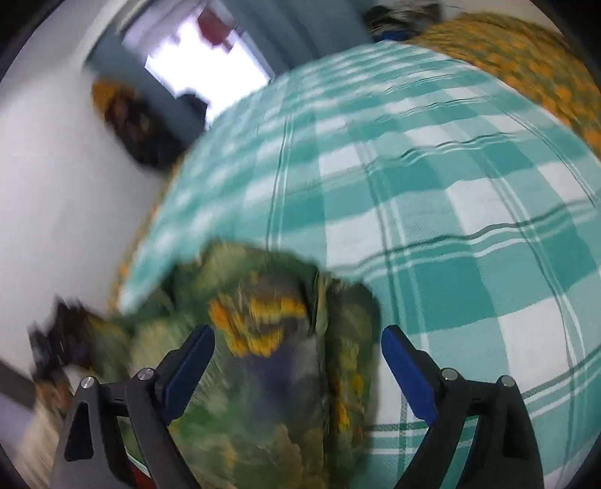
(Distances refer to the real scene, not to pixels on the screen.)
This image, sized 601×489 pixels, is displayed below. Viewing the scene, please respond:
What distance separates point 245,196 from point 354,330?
334 mm

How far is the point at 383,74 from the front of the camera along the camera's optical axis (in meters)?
0.490

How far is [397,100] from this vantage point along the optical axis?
36.7 centimetres

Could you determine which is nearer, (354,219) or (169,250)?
(354,219)

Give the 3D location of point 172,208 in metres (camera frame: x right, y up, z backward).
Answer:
(-0.369, 0.155, -0.600)

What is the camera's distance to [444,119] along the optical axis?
272 mm

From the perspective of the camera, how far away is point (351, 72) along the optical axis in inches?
24.35

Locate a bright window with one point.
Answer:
(203,56)

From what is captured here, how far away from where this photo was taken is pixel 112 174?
66.01 inches

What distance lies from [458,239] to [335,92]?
1.947 feet

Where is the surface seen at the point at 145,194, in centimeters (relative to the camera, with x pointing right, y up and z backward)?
(-167.7, 73.5, -207.5)

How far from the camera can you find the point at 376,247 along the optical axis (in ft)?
0.713

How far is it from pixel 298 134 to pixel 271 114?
291 mm

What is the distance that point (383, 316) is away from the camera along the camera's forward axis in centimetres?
17.6

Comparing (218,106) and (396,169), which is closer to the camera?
(396,169)

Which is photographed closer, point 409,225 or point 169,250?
point 409,225

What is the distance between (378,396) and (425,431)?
0.047 m

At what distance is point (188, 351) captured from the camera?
3.20 inches
